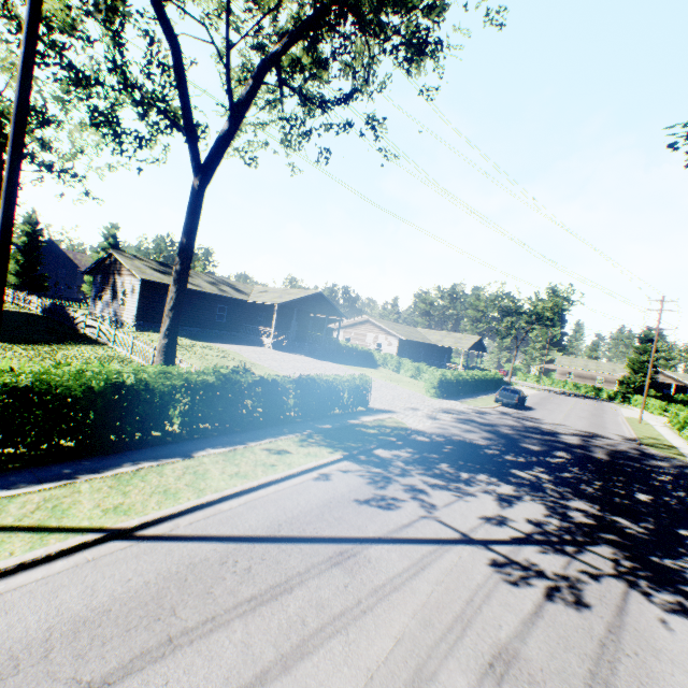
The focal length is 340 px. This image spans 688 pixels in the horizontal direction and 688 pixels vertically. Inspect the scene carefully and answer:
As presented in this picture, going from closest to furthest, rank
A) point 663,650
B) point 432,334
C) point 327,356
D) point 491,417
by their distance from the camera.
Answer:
point 663,650, point 491,417, point 327,356, point 432,334

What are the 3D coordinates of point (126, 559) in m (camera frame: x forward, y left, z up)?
(5.33, 3.37, -3.34)

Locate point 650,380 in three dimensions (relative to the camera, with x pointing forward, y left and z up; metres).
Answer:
(50.56, -45.11, -5.29)

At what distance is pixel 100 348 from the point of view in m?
18.5

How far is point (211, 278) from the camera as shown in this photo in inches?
1404

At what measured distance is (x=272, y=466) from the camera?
937 centimetres

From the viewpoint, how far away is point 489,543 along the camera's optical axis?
745 centimetres

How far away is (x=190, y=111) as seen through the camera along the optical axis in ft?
36.9

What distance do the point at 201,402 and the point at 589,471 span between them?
15.2 meters

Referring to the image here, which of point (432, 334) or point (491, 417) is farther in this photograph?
point (432, 334)

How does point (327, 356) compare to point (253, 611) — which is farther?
point (327, 356)

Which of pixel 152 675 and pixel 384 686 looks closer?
pixel 152 675

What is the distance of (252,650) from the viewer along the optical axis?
4176 millimetres

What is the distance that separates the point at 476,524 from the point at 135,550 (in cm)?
711

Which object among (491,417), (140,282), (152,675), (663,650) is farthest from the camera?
(140,282)

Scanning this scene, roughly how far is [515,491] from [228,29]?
15797 millimetres

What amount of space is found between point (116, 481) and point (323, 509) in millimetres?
4463

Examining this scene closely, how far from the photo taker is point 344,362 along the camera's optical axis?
3650 cm

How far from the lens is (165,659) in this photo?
3912 mm

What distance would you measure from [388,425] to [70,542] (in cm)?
1237

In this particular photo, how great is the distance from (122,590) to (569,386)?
243ft

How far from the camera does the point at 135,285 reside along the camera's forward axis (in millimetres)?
27734

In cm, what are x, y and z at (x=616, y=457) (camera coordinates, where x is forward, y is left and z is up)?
(1727, -1368, -569)
